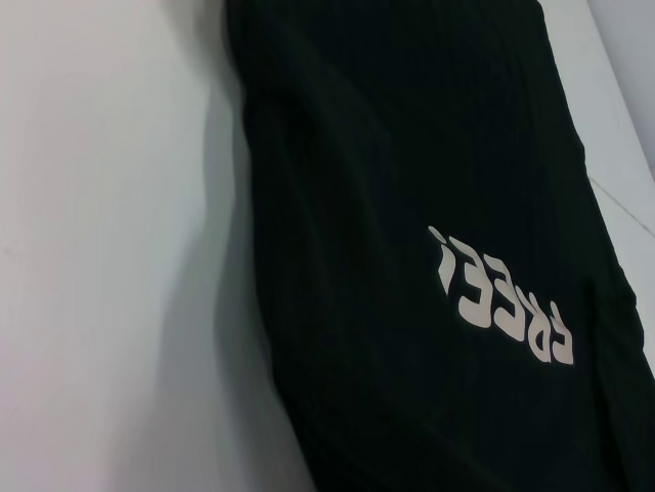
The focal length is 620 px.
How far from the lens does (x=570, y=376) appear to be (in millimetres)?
422

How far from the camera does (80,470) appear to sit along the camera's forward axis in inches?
6.18

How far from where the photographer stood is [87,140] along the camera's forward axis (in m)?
0.196

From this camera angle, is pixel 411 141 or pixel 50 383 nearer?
pixel 50 383

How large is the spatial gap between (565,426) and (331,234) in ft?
0.776

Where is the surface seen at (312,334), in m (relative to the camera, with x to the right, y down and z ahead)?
(-0.003, 0.029, 0.211)

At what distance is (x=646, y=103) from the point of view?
3.327 feet

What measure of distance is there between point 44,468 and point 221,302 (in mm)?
78

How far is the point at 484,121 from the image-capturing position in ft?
1.553

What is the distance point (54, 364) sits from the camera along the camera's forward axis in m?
0.162

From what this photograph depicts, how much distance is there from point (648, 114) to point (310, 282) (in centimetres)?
97.7

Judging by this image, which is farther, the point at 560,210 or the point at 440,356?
the point at 560,210

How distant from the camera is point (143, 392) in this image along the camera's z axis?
178 millimetres

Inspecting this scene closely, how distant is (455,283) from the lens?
0.331 metres

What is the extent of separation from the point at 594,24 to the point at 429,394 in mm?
1006

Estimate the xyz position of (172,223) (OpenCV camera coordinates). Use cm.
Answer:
(-5.0, -0.9, 20.9)

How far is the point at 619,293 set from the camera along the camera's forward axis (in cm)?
56.7

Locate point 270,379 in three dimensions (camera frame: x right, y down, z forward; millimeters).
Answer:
(-17, 45, 218)

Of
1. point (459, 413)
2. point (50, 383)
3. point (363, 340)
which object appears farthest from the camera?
point (459, 413)

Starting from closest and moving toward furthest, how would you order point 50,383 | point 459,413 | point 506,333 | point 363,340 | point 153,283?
point 50,383, point 153,283, point 363,340, point 459,413, point 506,333

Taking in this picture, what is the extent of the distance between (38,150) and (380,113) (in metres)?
0.210

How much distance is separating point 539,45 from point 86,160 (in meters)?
0.609

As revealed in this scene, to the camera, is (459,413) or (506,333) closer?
(459,413)
